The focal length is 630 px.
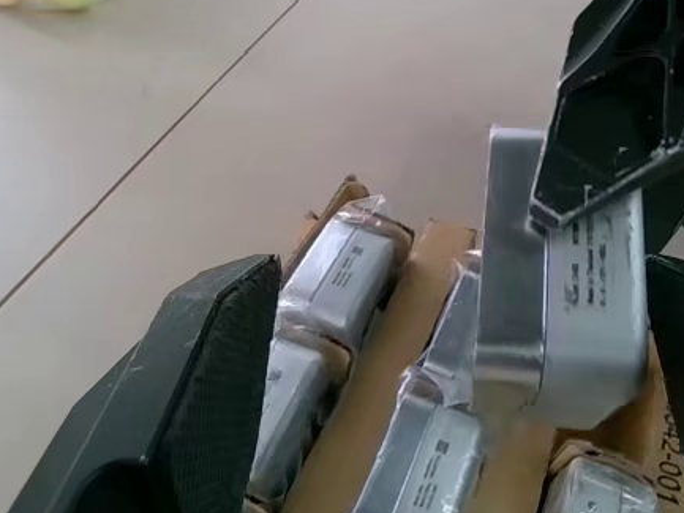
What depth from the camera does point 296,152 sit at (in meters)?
0.288

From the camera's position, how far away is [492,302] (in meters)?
0.093

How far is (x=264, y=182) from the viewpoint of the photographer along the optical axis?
0.274 m

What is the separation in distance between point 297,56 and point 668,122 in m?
0.277

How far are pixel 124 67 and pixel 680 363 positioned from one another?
0.990ft

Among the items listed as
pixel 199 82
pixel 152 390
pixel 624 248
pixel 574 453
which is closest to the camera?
pixel 152 390

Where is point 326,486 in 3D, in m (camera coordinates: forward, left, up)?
(0.163, 0.004, -0.060)

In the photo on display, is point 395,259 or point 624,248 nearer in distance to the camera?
point 624,248

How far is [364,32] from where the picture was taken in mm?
355

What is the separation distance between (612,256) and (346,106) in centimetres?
23.7

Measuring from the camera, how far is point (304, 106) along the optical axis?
1.014 feet

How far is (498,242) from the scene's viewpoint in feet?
0.316

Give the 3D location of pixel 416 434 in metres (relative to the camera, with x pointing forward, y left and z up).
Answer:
(0.162, -0.020, -0.046)

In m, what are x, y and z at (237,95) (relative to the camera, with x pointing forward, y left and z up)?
(0.311, 0.051, 0.080)

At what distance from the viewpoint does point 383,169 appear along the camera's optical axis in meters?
0.283

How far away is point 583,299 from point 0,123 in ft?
0.898

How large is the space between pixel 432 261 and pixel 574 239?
122 millimetres

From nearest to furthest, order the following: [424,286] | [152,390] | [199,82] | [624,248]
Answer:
[152,390] < [624,248] < [424,286] < [199,82]

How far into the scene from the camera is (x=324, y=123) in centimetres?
30.1

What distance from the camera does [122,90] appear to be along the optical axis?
30.5cm

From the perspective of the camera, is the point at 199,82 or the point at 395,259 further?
the point at 199,82

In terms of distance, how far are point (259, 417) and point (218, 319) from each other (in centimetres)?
2.1

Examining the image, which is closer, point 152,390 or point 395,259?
point 152,390
